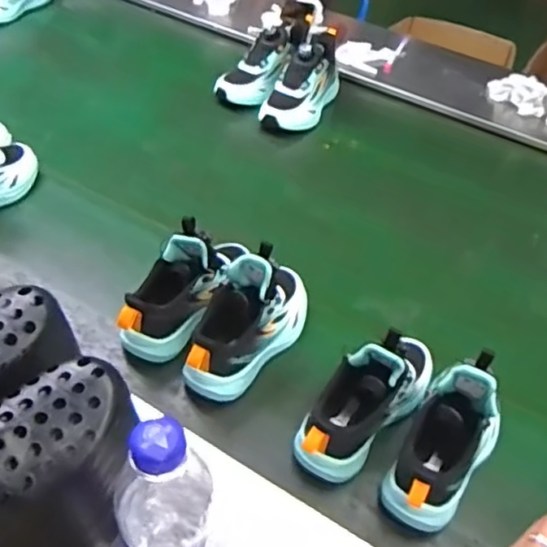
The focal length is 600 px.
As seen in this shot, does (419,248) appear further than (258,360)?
Yes

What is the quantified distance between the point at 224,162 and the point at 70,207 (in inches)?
9.89

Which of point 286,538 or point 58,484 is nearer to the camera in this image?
point 58,484

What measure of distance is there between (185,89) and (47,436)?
0.786 meters

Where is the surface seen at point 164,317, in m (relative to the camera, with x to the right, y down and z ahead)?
(-0.116, 0.047, 0.642)

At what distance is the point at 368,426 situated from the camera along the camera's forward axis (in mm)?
572

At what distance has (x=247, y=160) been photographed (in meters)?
0.985

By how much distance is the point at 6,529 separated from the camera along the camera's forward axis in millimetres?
416

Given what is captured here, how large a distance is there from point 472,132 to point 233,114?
1.403 feet

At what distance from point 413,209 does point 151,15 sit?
29.99 inches

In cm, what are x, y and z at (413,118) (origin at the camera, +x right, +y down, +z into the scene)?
(25.8, -28.5, 109.8)

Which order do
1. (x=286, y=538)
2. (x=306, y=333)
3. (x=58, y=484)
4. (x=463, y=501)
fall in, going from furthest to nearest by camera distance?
(x=306, y=333) > (x=463, y=501) > (x=286, y=538) > (x=58, y=484)

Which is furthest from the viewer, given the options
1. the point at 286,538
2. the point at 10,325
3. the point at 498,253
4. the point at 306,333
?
the point at 498,253

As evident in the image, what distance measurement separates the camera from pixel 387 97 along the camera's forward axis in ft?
3.801

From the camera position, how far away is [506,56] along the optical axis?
1825 mm

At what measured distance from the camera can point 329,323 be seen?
28.70 inches

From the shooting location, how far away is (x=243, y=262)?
62.7 cm

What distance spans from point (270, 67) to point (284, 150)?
0.536 ft

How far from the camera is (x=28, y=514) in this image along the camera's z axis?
0.428m

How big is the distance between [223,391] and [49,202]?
0.436 meters

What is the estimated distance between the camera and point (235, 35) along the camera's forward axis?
1.255m

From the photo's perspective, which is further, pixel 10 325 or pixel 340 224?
pixel 340 224

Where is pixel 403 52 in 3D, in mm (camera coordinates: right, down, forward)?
(264, -446, 1210)
